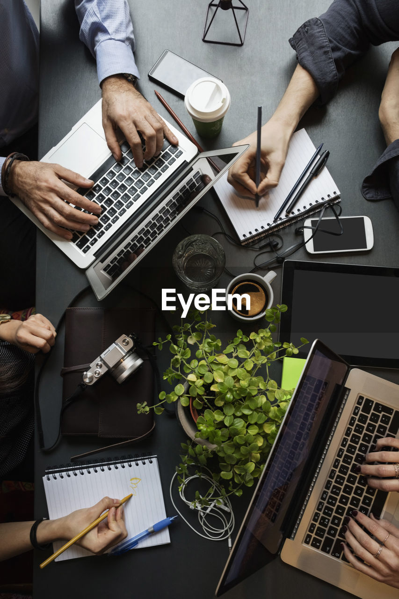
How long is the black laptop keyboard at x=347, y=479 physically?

27.4 cm.

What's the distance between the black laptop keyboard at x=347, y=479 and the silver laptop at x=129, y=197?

62.9 cm.

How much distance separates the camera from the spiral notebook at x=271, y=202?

93.6 cm.

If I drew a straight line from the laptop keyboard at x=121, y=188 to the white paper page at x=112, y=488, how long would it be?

53.6 cm.

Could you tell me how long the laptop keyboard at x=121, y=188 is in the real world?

25.5 cm.

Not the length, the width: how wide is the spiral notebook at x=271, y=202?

20.5 cm.

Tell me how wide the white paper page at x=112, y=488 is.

20.7 cm.

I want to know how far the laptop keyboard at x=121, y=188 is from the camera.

90.7 cm.

